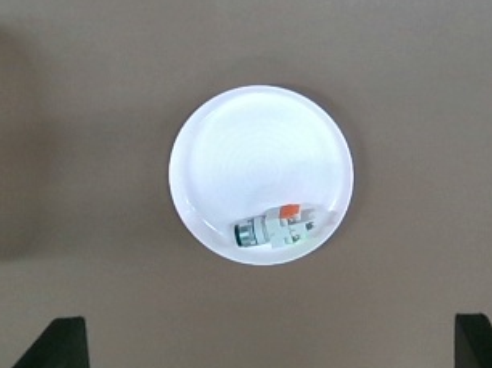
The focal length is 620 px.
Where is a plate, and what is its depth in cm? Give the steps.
Position in the image: (261, 148)
Edge pixels: (169, 175), (352, 175)
Size in the image = 352 - 169 = 183 px
Real size ~ 18.5 cm
Distance = focal length * real size / size in the image = 620 * 18.5 / 183 = 62.7 cm
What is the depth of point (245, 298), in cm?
65.8
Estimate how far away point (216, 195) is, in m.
0.639
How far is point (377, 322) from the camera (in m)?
0.657
